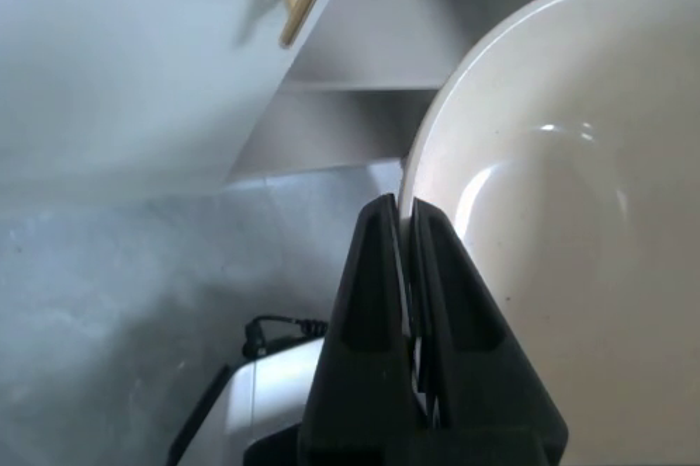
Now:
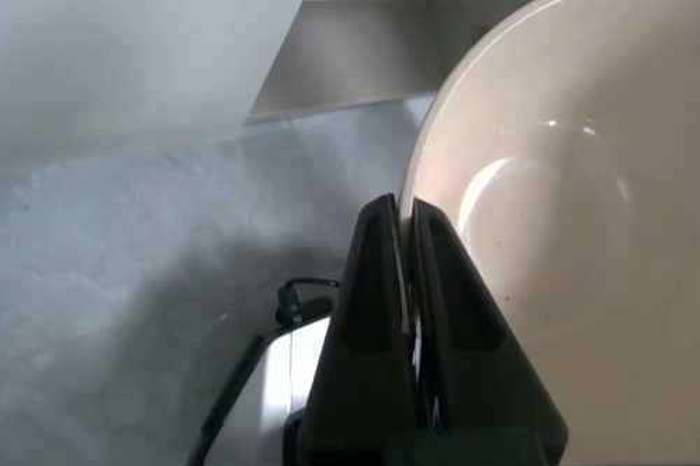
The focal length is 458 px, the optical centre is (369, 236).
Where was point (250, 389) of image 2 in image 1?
[214, 416]
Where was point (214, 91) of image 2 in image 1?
[199, 156]
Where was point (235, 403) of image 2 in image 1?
[198, 430]
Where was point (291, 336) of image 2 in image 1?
[255, 366]
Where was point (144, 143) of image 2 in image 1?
[134, 196]
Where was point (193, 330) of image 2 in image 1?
[164, 367]
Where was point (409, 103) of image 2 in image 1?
[372, 167]
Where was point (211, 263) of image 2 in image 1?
[185, 305]
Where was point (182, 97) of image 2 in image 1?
[172, 160]
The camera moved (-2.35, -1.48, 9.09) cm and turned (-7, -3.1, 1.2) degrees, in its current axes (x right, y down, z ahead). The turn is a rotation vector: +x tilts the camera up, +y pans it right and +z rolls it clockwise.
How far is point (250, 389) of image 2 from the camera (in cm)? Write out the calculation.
Same point in image 1: (214, 416)
Lens distortion: small
Corrected for the turn = (214, 416) rotated by (7, 3.1, -1.2) degrees = (250, 354)
Disparity in y = 354 - 389 = -35 px
Pixels from centre = 354 - 236 = 118 px
Depth = (focal length × move down - pixels from centre × move ahead) / disparity = (458 × (-1.48) - 118 × 9.09) / (-35) = (-677.84 - 1072.62) / (-35) = -1750.46 / (-35) = 50.0 cm
